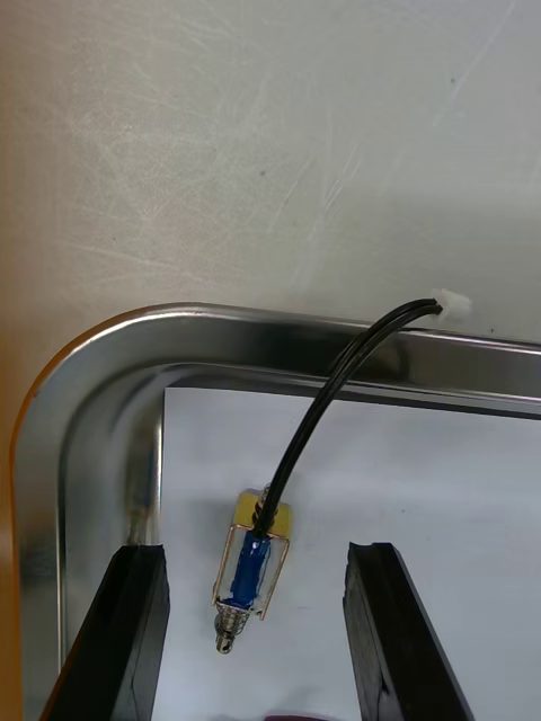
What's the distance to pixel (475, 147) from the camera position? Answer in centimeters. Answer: Around 10.7 cm.
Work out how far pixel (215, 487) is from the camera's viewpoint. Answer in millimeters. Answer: The depth is 126 mm.
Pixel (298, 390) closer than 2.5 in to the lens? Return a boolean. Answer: false
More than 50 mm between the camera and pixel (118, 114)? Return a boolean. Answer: true
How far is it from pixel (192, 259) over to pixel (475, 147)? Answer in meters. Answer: The distance is about 0.075 m.
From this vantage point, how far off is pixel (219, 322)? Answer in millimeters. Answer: 85 mm from the camera.
